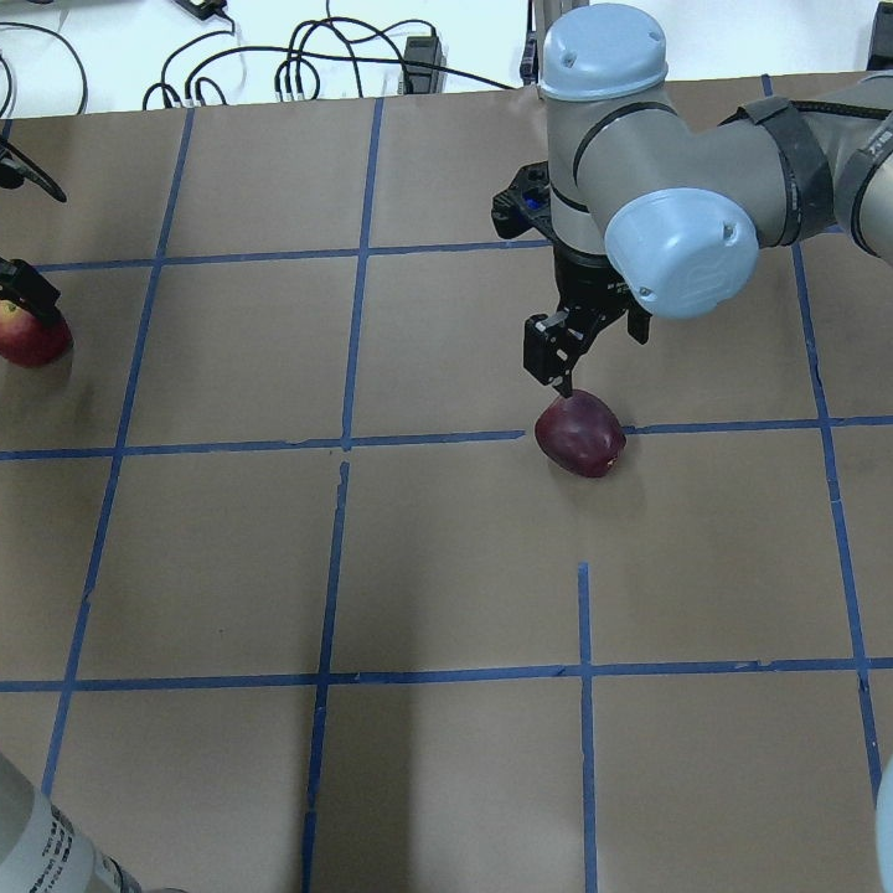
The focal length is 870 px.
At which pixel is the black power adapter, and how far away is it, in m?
(891, 30), 1.170 m
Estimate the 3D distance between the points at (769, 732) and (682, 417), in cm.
31.2
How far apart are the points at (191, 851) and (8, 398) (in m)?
0.531
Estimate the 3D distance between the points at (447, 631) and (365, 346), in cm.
33.0
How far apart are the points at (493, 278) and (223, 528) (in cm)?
38.9
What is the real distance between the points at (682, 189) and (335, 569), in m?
0.534
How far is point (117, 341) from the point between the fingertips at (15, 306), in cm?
10.0
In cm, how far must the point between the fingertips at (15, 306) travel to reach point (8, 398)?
10.6
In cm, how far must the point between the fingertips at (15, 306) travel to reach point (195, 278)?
18.0
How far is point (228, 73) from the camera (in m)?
1.228
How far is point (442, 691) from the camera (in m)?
0.785
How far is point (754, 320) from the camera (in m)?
0.929
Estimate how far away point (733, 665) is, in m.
0.778
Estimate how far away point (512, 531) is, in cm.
84.1
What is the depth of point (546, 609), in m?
0.810
